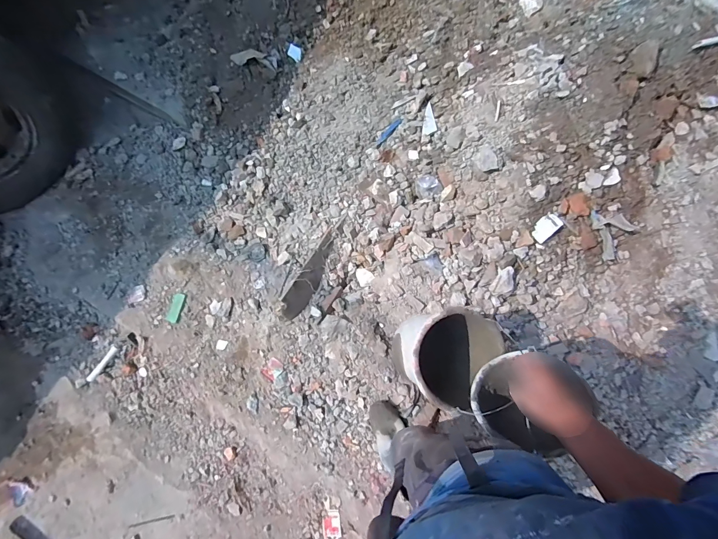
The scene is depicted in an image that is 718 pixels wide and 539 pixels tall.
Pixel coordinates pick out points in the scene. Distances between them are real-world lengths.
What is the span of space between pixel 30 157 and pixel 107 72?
0.53 m

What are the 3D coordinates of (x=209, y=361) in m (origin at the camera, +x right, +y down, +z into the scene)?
(-0.611, 0.376, 1.402)

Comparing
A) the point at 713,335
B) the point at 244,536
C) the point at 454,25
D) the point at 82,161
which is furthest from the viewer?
the point at 82,161

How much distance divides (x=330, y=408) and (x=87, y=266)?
127.3 cm

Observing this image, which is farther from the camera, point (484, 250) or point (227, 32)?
point (227, 32)

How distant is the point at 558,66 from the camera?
3.770 ft

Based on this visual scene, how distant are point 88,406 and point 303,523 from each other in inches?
39.73

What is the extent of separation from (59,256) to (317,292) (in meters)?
1.24

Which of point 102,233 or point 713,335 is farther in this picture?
point 102,233

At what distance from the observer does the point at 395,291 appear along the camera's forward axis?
1246 millimetres

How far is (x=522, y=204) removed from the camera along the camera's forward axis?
1.08 m

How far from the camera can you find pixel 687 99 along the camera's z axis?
3.765 ft

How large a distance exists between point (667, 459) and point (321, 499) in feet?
3.85

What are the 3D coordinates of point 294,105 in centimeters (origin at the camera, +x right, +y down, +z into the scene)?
(-28.9, -73.5, 153.8)

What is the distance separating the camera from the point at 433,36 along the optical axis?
4.694 ft

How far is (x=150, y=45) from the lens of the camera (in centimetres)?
174.9

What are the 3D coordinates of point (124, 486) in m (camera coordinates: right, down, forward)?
(-0.929, 0.861, 1.364)

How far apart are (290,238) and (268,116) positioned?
23.13 inches

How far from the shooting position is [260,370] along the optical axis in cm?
135.5

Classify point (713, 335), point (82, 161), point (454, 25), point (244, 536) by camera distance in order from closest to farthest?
1. point (713, 335)
2. point (244, 536)
3. point (454, 25)
4. point (82, 161)

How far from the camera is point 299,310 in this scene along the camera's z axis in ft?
4.37

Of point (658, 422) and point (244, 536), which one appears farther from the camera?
point (244, 536)

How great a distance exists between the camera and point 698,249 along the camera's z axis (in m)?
1.08
